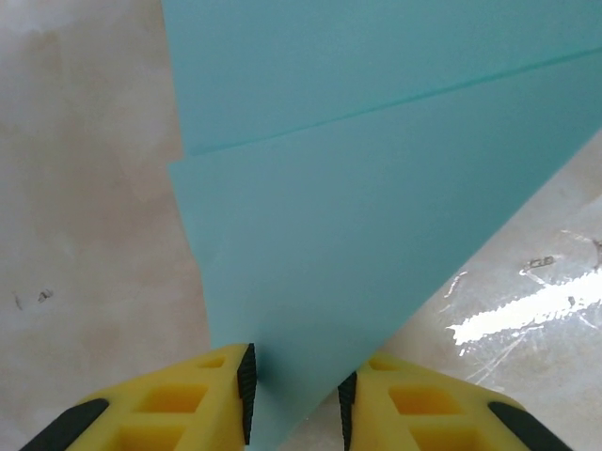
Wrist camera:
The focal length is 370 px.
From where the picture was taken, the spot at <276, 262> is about 0.095 metres away.
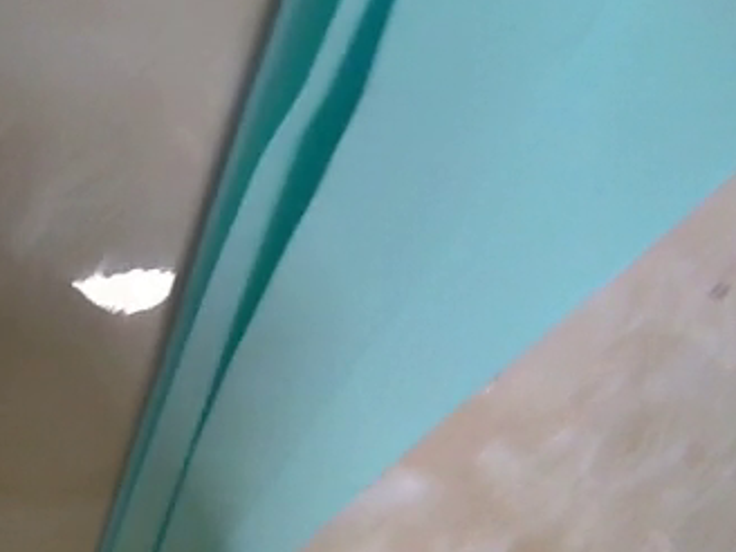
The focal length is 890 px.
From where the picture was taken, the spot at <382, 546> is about 0.109 metres away.
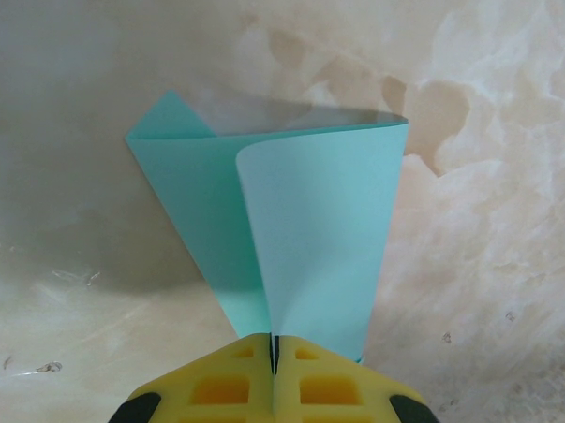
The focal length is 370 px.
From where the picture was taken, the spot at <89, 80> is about 0.071 metres away.
